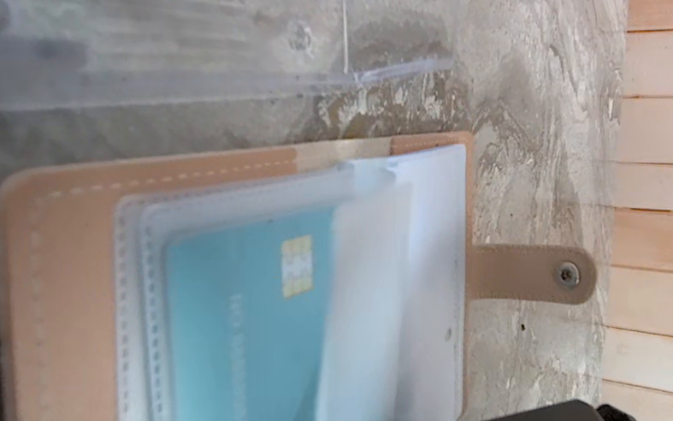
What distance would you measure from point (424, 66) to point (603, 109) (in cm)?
32.6

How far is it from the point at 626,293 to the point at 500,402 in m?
0.430

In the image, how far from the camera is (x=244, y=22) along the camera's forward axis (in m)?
0.120

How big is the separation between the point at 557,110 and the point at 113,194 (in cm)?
28.3

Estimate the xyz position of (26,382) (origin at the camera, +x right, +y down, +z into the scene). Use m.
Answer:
(-0.040, 0.022, 0.087)

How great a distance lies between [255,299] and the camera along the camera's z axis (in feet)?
0.368

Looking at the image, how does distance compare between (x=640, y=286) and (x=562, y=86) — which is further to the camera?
(x=640, y=286)

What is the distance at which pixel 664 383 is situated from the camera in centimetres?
61.3

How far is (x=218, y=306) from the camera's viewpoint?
106mm

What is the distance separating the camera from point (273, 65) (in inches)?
4.99

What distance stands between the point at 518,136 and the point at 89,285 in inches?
8.51

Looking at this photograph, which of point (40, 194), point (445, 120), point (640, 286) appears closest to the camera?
point (40, 194)

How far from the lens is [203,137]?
4.49 inches

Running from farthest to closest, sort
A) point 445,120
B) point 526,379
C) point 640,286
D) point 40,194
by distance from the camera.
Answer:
point 640,286 > point 526,379 > point 445,120 > point 40,194

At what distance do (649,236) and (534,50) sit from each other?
0.423 m

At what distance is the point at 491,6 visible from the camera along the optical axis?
0.223m

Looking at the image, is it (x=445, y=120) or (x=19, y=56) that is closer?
(x=19, y=56)

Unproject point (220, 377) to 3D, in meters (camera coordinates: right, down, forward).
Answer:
(-0.019, 0.027, 0.107)

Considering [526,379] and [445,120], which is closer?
[445,120]

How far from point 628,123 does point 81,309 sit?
24.61 inches

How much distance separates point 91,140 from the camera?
3.82 inches

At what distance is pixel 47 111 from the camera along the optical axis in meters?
0.092

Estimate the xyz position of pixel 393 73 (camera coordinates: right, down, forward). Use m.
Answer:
(0.018, -0.037, 0.166)
